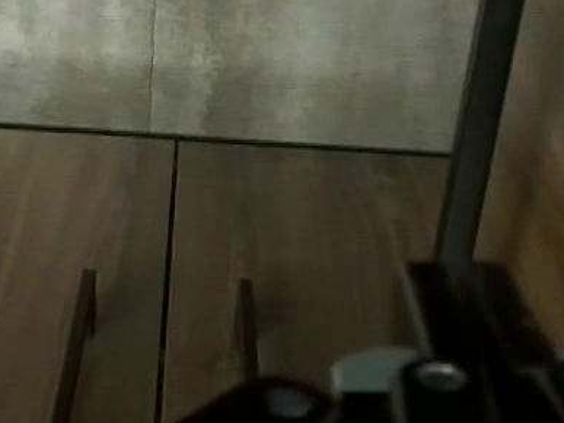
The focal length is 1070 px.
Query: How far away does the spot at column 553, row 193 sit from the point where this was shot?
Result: 12.4 inches.
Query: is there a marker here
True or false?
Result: False.
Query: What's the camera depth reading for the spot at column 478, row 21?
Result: 11.5 inches.
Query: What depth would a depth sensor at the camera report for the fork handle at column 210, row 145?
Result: I can't find the fork handle in this picture.
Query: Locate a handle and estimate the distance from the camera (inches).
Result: column 487, row 88, 11.8 inches
